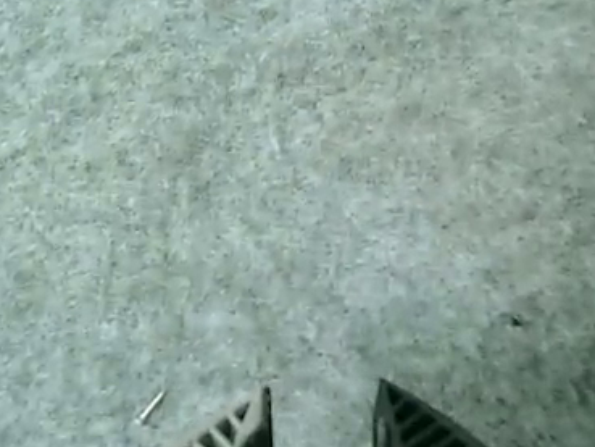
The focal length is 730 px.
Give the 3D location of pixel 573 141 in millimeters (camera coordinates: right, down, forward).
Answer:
(59, -18, 156)

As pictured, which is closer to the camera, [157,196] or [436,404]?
[436,404]

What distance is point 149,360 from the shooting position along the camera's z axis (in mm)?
159

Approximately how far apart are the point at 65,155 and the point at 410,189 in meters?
0.084

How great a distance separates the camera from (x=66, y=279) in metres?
0.171

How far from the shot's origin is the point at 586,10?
0.167m

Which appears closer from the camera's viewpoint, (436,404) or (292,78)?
(436,404)

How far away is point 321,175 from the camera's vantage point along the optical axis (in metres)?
0.166

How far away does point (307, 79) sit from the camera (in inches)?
6.95

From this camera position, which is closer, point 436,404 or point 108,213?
point 436,404

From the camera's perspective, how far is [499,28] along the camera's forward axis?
0.170 meters

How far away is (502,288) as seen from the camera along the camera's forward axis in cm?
14.8

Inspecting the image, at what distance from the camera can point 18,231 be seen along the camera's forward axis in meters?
0.178

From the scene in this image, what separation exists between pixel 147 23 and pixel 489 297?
109 millimetres

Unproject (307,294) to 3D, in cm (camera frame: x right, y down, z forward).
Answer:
(0.2, 1.5, 15.7)

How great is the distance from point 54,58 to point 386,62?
84 millimetres

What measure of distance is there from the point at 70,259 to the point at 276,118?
5.8 cm

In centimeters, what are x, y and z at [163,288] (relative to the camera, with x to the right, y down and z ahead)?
(-3.0, 1.4, 16.5)

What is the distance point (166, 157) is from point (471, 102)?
0.072m

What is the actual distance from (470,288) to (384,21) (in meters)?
0.069

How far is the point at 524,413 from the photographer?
0.139 meters
